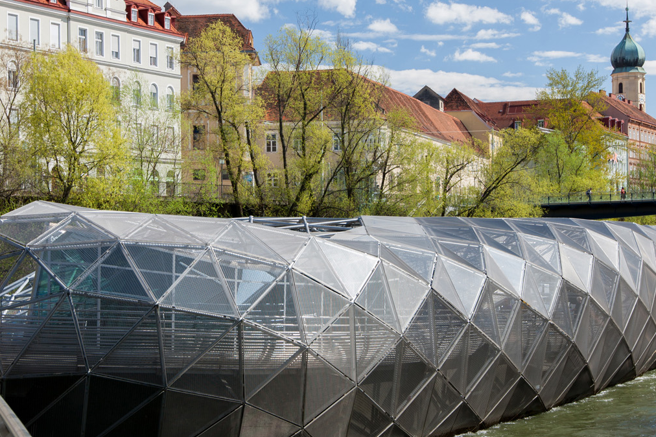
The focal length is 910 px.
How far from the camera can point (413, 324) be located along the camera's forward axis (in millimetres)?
17983

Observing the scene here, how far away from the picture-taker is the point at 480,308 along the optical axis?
773 inches

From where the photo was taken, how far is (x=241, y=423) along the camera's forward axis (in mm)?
15659

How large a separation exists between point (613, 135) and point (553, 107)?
7105 millimetres

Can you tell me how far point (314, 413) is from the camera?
16374mm

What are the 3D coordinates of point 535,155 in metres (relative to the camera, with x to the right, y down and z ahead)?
(12.40, -3.77, 55.33)

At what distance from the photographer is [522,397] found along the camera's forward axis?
2081cm

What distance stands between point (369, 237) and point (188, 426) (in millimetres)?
6139

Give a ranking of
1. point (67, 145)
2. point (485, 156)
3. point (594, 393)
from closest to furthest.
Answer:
point (594, 393)
point (67, 145)
point (485, 156)

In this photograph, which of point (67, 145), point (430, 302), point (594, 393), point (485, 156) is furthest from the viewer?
point (485, 156)

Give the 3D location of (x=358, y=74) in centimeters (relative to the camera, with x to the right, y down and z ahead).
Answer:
(145, -685, 4380)

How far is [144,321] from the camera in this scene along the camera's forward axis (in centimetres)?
1517

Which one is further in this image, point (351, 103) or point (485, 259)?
point (351, 103)

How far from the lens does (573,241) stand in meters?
24.7

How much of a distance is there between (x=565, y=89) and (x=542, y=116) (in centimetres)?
620

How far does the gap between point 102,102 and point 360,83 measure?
1221 cm

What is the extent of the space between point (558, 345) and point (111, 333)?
11235 millimetres

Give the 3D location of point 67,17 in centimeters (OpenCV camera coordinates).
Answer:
(-1739, -1340, 6034)

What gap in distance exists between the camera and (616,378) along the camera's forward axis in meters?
25.6

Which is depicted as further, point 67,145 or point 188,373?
point 67,145

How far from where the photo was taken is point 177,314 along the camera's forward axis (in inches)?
603

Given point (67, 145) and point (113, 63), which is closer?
point (67, 145)

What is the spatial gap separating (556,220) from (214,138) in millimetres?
26967
